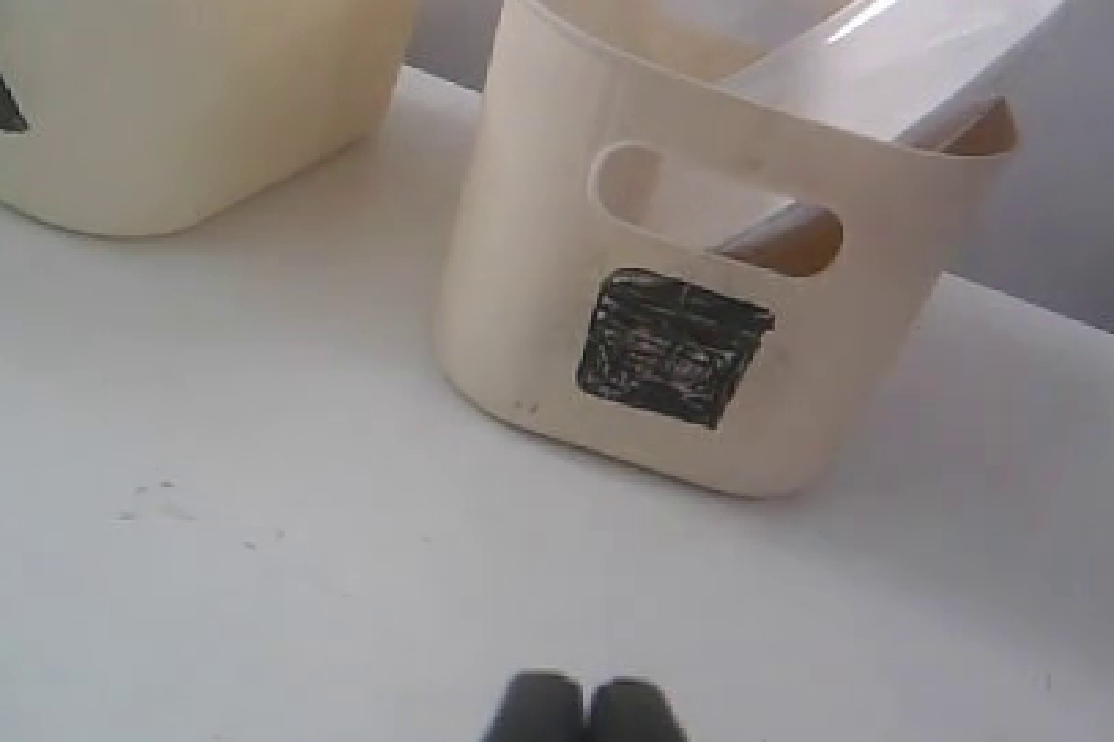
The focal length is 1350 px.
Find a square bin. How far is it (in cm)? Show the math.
Position in the image: (718, 264)
Edges: (482, 121), (937, 273)
Apparent size = sqrt((937 - 482)^2 + (273 - 121)^2) = 480 px
Actual size ≈ 15.3 cm
Distance = focal length * actual size / apparent size = 1350 * 15.3 / 480 = 43.0 cm
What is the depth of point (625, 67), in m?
0.39
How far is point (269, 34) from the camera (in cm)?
48.2
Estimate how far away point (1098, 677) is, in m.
0.47
